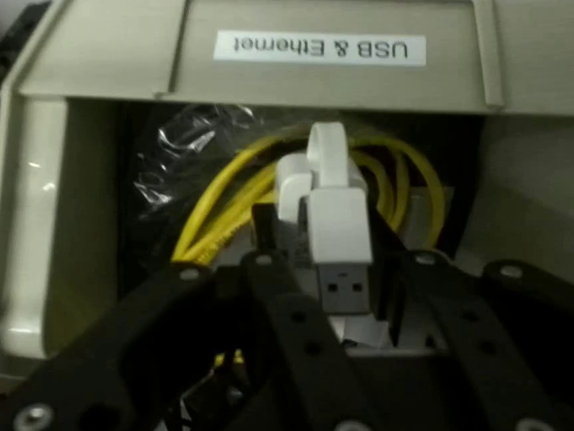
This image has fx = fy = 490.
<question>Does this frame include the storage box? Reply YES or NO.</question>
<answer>YES</answer>
